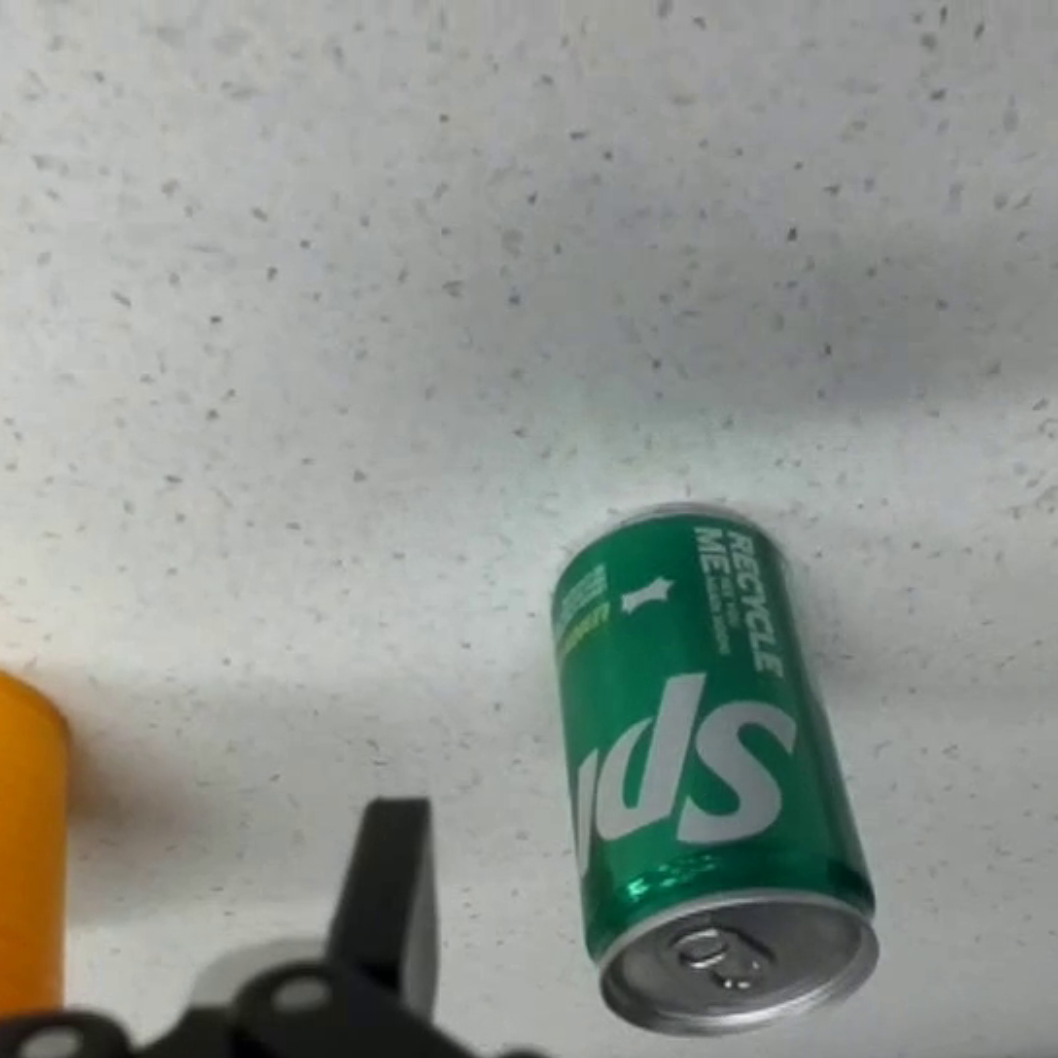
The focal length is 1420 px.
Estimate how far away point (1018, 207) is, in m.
0.266
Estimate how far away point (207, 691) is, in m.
0.355
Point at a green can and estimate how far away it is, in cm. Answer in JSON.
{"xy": [720, 852], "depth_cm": 25.9}
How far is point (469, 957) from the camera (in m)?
0.468
